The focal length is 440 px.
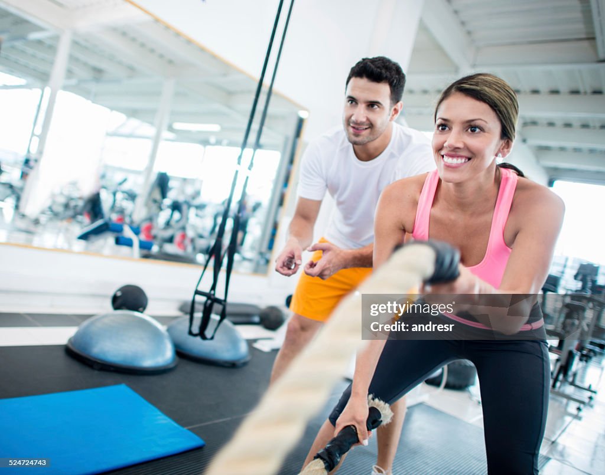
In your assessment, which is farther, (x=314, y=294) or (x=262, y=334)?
(x=262, y=334)

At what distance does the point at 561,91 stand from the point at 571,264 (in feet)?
19.6

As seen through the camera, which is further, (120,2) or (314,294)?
(120,2)

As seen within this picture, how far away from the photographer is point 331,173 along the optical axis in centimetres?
207

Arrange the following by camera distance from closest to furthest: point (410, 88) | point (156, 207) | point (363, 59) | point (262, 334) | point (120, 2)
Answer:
point (363, 59) → point (120, 2) → point (262, 334) → point (156, 207) → point (410, 88)

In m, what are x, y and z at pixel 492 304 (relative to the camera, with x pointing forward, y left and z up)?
(1.06, -0.46, -0.16)

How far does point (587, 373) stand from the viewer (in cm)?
673

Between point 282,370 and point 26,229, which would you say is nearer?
point 282,370

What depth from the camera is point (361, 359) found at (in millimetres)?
1360

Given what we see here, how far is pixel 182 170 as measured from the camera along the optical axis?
18.1 ft

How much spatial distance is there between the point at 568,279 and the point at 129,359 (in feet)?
7.88

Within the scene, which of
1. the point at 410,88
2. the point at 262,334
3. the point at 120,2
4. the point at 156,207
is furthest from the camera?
the point at 410,88

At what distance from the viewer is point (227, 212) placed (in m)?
1.95

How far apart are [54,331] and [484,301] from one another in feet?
9.39

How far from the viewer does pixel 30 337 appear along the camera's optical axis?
2.72m

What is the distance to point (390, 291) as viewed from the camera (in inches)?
16.2

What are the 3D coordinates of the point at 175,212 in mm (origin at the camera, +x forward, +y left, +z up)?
(6250, 1818, 356)

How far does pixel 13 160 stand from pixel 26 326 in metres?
1.33

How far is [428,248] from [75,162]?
454cm

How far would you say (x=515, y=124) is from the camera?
1.21 meters

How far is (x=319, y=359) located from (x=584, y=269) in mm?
2371

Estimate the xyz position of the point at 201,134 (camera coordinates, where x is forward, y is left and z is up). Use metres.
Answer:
(5.41, 1.25, 1.28)

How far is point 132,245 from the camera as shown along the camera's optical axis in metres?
4.15
